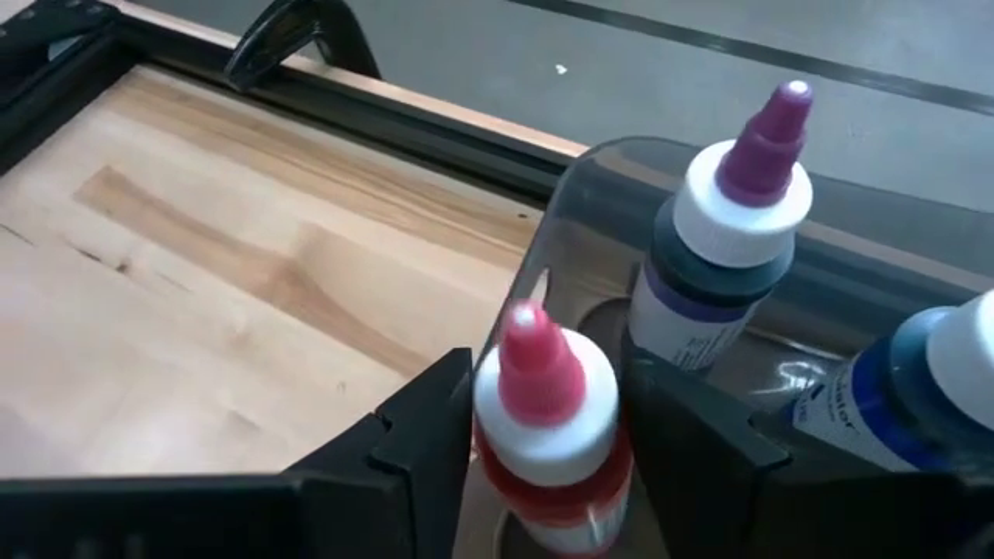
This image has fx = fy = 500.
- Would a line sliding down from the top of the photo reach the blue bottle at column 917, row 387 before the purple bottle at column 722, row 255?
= no
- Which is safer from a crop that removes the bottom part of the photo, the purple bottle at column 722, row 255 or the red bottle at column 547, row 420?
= the purple bottle
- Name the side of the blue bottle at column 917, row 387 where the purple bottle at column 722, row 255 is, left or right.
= left
